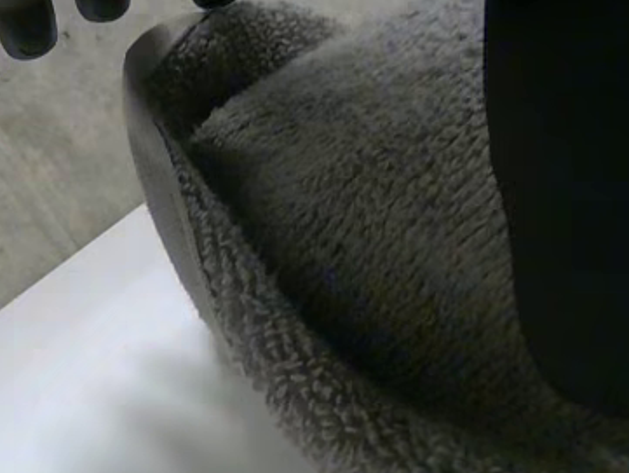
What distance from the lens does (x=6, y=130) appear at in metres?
0.525

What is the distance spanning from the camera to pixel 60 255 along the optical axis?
553mm

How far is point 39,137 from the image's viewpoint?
54.1cm

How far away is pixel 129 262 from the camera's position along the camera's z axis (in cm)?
47.0

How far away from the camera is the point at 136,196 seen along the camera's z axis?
1.948ft

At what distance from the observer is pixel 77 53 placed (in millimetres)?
559

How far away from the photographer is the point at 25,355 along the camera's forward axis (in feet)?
1.343
